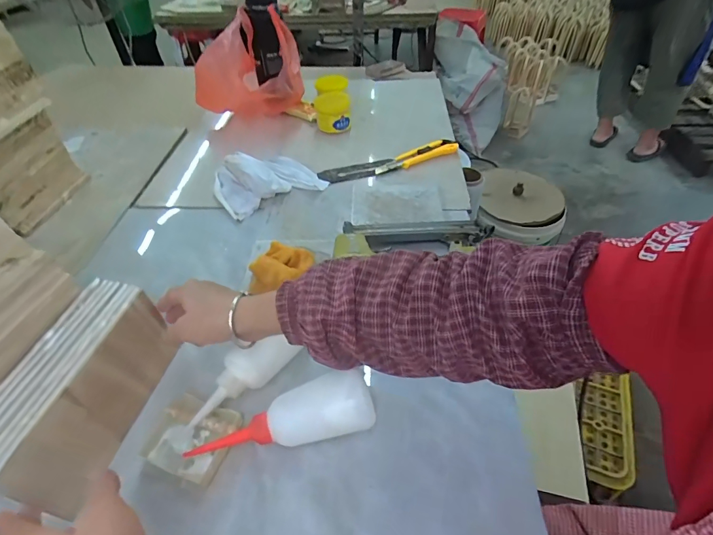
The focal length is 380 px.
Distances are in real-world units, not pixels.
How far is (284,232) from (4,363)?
360mm

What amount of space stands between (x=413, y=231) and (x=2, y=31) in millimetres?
699

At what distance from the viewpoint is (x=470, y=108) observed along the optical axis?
1.92 m

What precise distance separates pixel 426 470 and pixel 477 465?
5.0cm

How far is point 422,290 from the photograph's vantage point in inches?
11.91

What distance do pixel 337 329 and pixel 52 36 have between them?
1765 millimetres

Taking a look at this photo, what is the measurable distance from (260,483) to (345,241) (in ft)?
0.94

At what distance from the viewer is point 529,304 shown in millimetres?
247

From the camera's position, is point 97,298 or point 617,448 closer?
point 97,298

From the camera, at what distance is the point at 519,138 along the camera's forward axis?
234.8 cm

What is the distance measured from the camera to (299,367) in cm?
43.8

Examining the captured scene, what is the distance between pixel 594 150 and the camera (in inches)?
82.86

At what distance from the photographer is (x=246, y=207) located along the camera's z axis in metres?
0.66

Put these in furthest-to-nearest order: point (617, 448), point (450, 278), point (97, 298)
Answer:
point (617, 448) → point (97, 298) → point (450, 278)

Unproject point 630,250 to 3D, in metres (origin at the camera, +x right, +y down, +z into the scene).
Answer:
(0.161, -0.010, 0.225)

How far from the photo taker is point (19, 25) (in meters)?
1.37

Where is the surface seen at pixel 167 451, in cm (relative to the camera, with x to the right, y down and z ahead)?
(-19.2, 18.7, 39.0)

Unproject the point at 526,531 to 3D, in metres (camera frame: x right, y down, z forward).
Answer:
(0.147, 0.228, 0.333)

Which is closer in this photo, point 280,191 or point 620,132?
point 280,191

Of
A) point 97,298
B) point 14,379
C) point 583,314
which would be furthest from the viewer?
point 97,298

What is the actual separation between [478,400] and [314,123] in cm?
70.3

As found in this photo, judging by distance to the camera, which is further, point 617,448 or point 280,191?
point 617,448

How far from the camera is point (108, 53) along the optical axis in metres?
1.42
